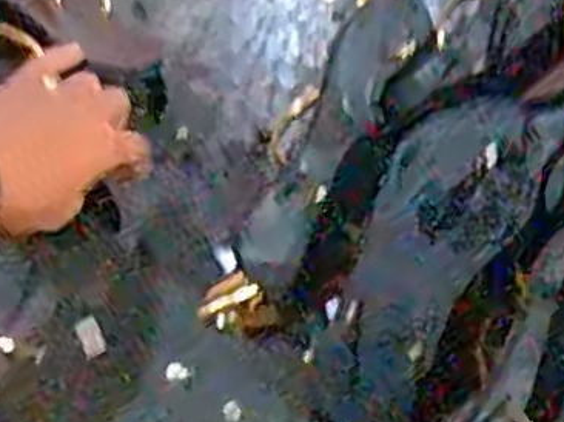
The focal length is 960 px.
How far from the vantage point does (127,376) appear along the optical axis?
610mm

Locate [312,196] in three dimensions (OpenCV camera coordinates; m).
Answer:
(0.020, -0.010, 0.644)

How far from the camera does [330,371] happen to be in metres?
0.60

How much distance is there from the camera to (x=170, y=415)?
596mm

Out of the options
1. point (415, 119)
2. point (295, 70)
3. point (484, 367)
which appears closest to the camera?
point (484, 367)

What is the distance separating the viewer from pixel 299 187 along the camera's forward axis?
0.64 m

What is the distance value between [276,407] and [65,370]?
0.13m

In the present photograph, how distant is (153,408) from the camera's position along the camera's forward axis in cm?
59.8

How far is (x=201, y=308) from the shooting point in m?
0.63

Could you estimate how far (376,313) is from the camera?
607 millimetres

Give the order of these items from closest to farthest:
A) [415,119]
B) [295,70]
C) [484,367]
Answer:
[484,367] → [415,119] → [295,70]

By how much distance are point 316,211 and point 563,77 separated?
0.19m

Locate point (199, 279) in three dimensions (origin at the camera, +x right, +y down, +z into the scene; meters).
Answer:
(-0.053, 0.045, 0.636)

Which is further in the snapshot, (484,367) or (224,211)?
(224,211)

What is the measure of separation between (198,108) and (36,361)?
216mm

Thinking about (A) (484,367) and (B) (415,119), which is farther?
(B) (415,119)

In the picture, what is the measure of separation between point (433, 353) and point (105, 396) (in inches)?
7.98

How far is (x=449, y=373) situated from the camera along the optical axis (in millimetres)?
580

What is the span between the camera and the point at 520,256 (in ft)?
1.94

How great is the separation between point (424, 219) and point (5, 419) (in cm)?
28.2

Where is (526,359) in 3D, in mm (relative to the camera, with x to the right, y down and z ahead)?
(147, 90, 564)

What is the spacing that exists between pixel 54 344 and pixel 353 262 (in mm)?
191
